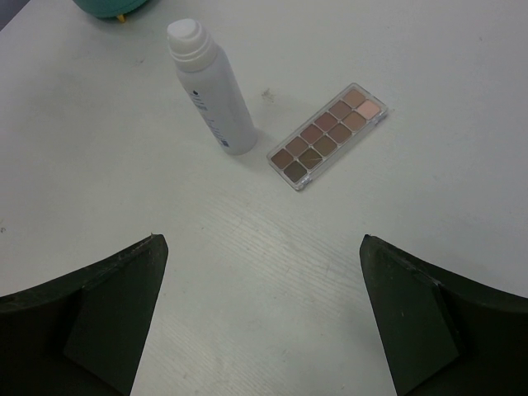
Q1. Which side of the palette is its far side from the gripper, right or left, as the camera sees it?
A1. Right.

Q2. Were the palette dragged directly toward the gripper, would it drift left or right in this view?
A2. Left.

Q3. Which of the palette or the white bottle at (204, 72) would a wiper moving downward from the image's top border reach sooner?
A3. The white bottle.

